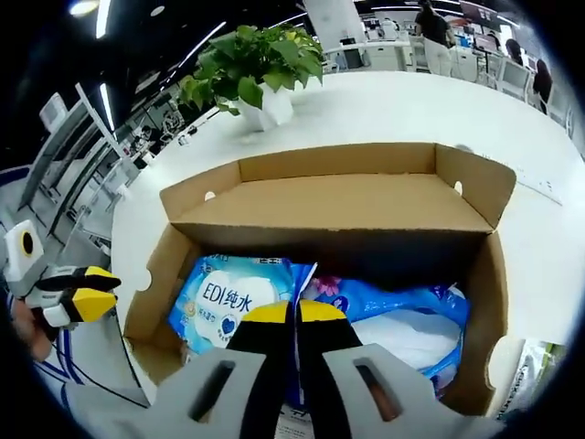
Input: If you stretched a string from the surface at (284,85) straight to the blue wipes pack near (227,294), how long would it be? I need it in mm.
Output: around 426 millimeters
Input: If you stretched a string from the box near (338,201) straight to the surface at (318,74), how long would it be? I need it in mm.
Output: around 368 millimeters
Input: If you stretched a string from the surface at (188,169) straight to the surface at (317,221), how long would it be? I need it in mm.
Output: around 570 millimeters
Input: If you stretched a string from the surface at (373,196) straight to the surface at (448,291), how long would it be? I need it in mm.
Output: around 98 millimeters
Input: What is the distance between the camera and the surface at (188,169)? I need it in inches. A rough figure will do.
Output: around 21 inches
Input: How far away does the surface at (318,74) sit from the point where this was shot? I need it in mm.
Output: around 350 millimeters
